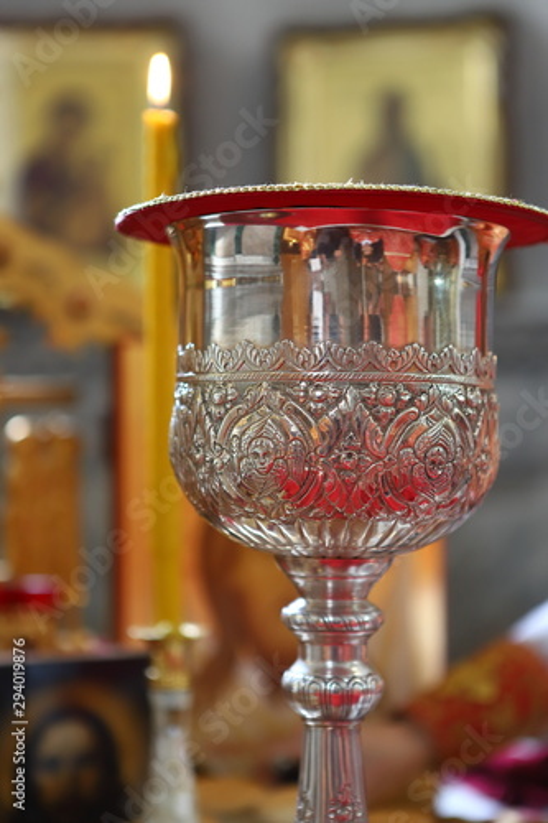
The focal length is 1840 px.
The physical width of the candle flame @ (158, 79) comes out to 10 mm.
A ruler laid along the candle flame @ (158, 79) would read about 24 mm.
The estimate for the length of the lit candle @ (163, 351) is 250 mm.
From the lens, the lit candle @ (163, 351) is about 810 mm away.
